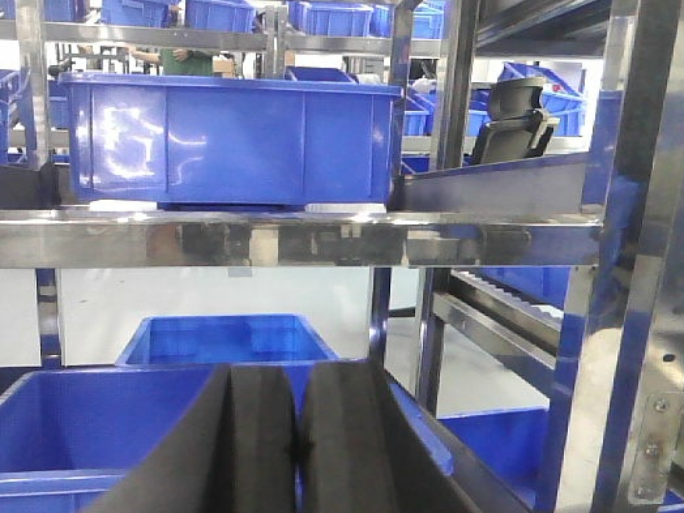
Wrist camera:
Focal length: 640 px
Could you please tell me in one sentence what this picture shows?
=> The picture shows blue plastic crates on and around shiny metal shelving, with dark gripper fingers at the bottom edge.
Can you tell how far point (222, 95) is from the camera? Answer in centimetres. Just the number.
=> 84.4
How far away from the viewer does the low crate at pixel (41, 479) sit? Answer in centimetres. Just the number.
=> 52.4
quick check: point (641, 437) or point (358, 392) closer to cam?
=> point (358, 392)
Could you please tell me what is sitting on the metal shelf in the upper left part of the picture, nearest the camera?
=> It is a blue plastic crate.
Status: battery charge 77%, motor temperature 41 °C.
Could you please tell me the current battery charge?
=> The battery charge is 77%.
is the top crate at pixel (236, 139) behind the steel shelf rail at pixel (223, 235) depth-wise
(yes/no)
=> Yes.
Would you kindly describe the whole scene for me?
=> A shiny metal rack fills much of the view, with a blue plastic crate resting on its shelf and more blue crates below it. Further shelves of blue crates stand in the background, where part of a person in a dark green top can be seen. The dark, blurry fingers of a gripper reach in from the bottom.
